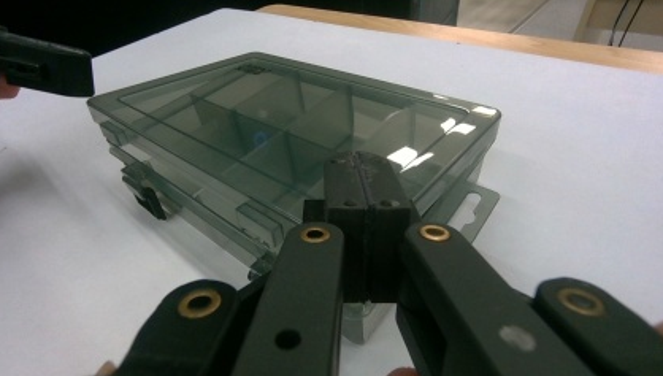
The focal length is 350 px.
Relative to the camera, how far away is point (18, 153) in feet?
0.956

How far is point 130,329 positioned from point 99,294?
33 mm

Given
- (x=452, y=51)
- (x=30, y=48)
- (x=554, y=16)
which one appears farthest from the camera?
(x=554, y=16)

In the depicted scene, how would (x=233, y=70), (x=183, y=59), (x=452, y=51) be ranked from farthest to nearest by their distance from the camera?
(x=183, y=59), (x=452, y=51), (x=233, y=70)

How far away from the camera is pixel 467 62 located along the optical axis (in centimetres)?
32.8

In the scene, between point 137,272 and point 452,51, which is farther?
point 452,51

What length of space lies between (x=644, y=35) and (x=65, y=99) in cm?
161.1

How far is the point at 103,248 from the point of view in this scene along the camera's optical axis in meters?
0.202

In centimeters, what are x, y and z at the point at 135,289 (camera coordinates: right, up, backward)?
(-10.2, -5.3, -17.8)

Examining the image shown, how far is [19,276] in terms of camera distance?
0.192 meters

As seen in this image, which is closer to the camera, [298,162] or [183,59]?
[298,162]

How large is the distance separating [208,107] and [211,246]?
0.101 m

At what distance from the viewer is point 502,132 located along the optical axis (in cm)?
24.5

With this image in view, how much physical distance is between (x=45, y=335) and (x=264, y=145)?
141 millimetres

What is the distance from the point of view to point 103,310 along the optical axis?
17.1cm

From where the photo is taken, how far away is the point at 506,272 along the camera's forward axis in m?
0.165

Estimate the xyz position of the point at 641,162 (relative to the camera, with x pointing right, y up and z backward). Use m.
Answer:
(0.188, 0.015, -0.208)

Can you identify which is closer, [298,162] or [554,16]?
[298,162]

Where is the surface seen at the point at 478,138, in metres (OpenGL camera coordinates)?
(0.072, 0.024, -0.170)

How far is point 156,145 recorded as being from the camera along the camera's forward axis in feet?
0.593

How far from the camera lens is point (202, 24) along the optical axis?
0.507 metres

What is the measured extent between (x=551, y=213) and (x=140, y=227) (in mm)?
240

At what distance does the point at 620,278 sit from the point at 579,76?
20.4cm
